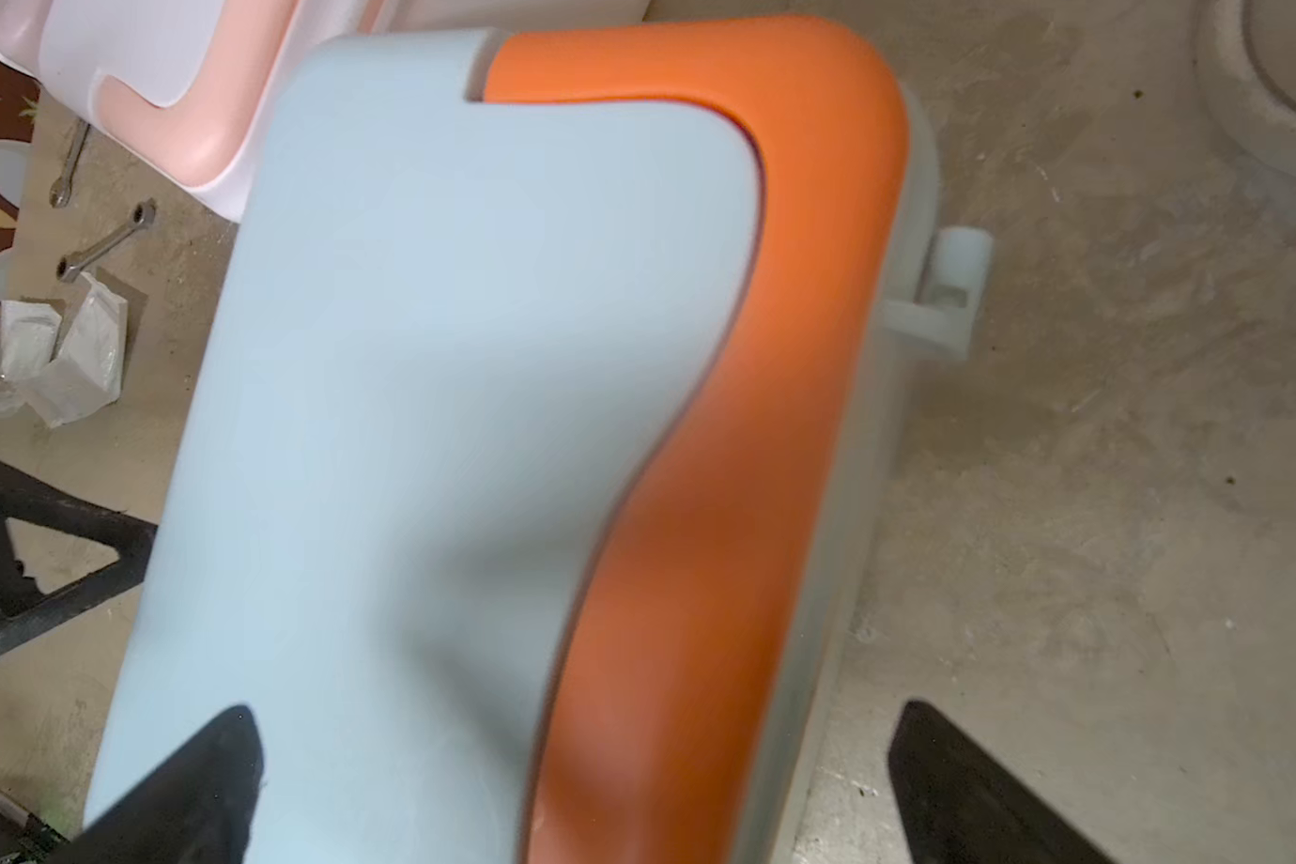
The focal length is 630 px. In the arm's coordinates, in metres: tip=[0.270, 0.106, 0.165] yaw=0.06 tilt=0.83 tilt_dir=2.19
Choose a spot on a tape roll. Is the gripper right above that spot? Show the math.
Tape roll: pixel (1279, 130)
Going straight down, the gripper lands at: (594, 729)
Gap right in the picture ≈ 0.140 m
Gap up in the picture ≈ 0.130 m
Picture right, in the arm's axes = (cos(yaw), sin(yaw)) = (cos(0.06), sin(0.06)) = (0.998, 0.060)
Picture up, in the arm's axes = (-sin(yaw), cos(yaw)) = (-0.060, 0.998)
Move = gap right * picture right + gap up * picture up = 0.140 * (0.998, 0.060) + 0.130 * (-0.060, 0.998) = (0.132, 0.138) m
Goal = tip + move = (0.270, 0.106) + (0.132, 0.138) = (0.402, 0.244) m
Length of the move = sqrt(0.132^2 + 0.138^2) = 0.191 m
Lined up (within 0.02 m)? 0.191 >= 0.02, so no
